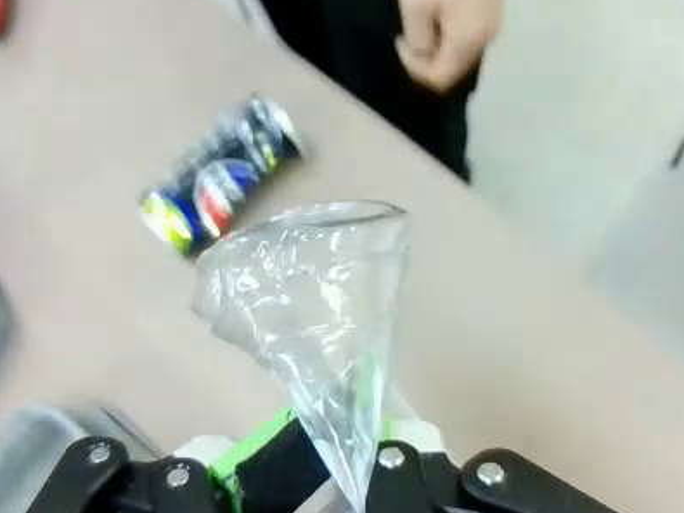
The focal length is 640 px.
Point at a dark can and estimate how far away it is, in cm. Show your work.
Pixel: (193, 208)
Edges: (161, 237), (286, 115)
Size in pixels = sqrt((286 - 161)**2 + (237 - 115)**2) = 175 px
Real size ~ 11.0 cm
Depth = focal length * real size / size in pixels = 640 * 11.0 / 175 = 40.2 cm
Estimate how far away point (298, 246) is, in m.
0.140
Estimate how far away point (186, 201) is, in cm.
39.2
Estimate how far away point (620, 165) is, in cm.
129.2
